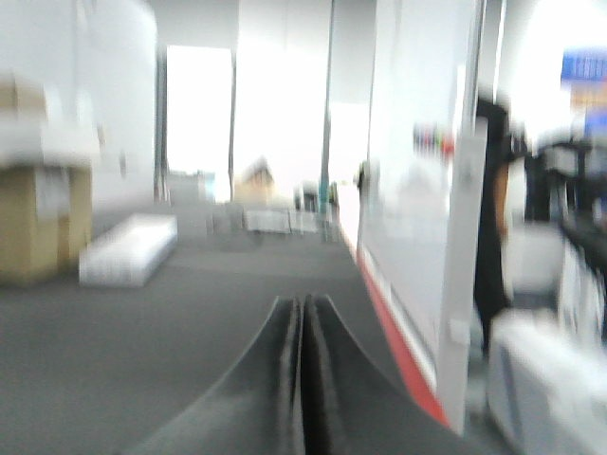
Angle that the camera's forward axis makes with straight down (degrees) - 80°
